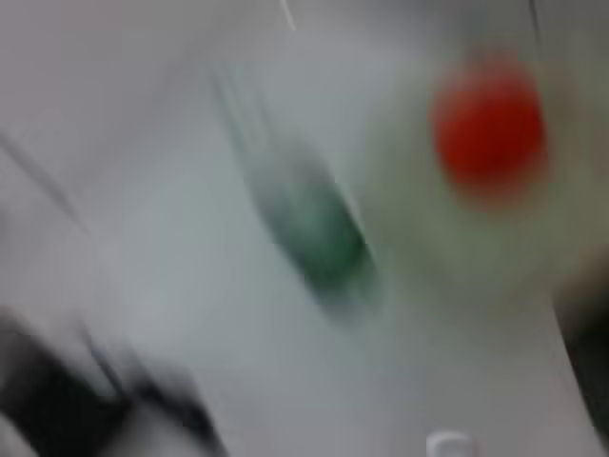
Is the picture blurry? Yes, the picture is very blurry.
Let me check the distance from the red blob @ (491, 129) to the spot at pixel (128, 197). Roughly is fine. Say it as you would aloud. Forty-one centimetres.
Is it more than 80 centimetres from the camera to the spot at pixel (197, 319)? No.
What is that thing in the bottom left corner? a blurry black object, unclear what
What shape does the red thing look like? roughly round
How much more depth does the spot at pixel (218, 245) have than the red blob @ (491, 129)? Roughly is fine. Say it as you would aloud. Eleven centimetres.
